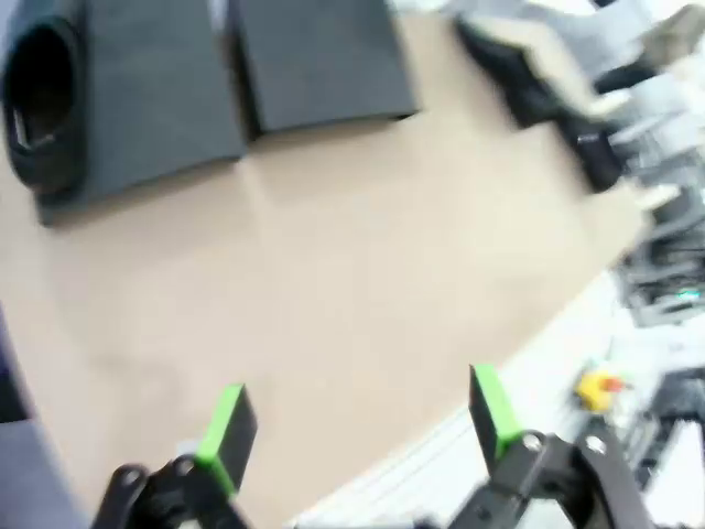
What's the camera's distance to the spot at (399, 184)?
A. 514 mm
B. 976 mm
A.

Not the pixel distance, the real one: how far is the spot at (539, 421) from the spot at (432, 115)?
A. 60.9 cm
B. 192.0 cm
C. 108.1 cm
A.

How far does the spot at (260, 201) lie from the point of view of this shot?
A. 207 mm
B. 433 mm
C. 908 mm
B.

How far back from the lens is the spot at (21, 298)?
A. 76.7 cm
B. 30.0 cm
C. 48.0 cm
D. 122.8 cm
B.

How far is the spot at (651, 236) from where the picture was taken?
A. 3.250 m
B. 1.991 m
B.

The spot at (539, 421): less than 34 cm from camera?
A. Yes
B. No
B.

